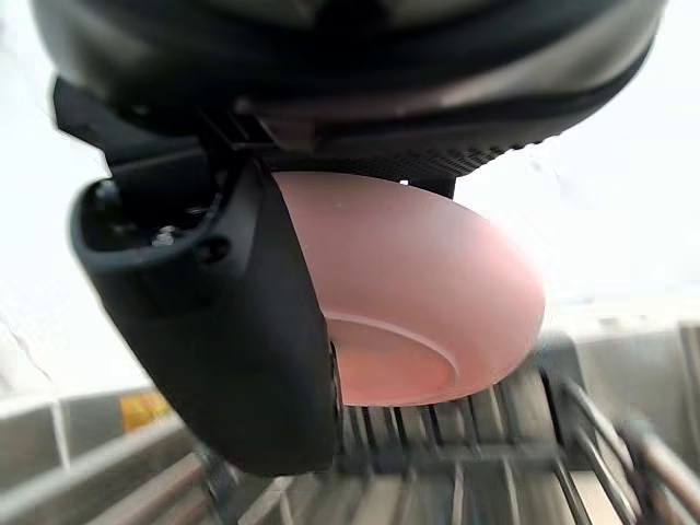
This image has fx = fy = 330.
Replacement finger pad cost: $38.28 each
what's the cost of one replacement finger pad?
One replacement finger pad costs $38.28.
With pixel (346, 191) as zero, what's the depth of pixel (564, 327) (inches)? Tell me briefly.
It's 5.0 inches farther away.
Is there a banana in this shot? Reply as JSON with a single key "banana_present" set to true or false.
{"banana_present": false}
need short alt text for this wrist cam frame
Gripper at a pink dish above a rack
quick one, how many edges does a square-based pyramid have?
8 edges
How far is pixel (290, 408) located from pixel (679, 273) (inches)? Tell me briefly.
15.6 inches
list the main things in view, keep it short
black gripper, pink dish, dark rack, tiled wall
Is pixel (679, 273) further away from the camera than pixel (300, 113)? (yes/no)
yes
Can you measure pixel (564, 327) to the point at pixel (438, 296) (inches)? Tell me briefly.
roughly 6.6 inches
